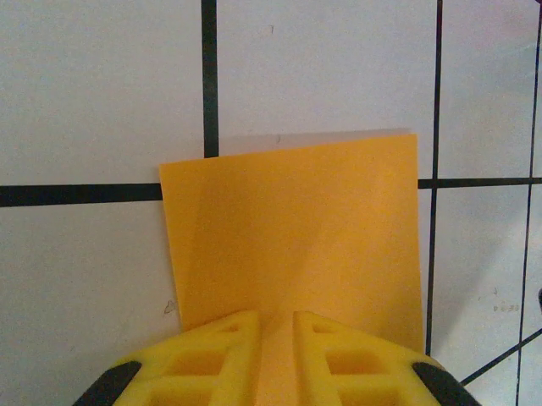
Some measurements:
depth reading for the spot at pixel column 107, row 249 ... 2.8 in
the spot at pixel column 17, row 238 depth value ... 2.5 in
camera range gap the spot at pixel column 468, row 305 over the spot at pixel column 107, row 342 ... 3.5 in
